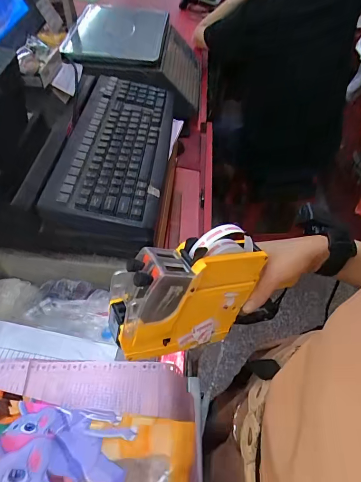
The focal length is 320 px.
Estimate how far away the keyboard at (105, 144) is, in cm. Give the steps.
Opposite edges: (120, 79), (88, 231)
Real size: about 26.7 cm
Size in pixels = sqrt((120 - 88)^2 + (231 - 79)^2) = 155 px
Distance = focal length * real size / size in pixels = 320 * 26.7 / 155 = 55.1 cm
